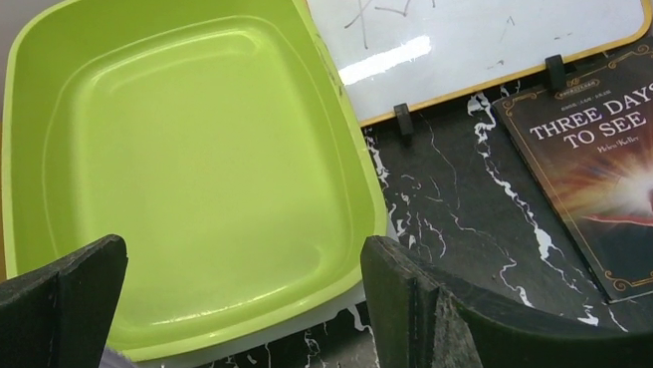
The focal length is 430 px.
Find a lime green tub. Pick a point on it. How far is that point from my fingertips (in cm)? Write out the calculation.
Where the fingertips would meet: pixel (242, 243), depth ≈ 14.9 cm
Lime green tub: pixel (185, 147), depth ≈ 43.4 cm
Forward = object depth - fingertip depth = 43.4 - 14.9 = 28.5 cm
Right of the fingertips ≈ -7.3 cm
Down from the fingertips ≈ -6.4 cm
Total distance = √(forward² + right² + down²) = √(28.5² + (-7.3)² + (-6.4)²) = 30.1 cm
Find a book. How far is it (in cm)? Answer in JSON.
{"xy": [598, 132], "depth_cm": 38.9}
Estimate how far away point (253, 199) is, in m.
0.402
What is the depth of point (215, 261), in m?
0.382
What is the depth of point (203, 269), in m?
0.380
